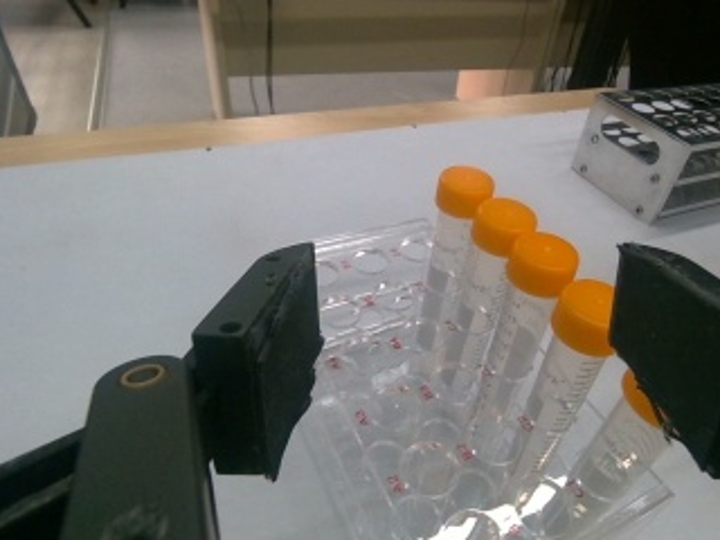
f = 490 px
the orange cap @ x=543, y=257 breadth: 1.9 cm
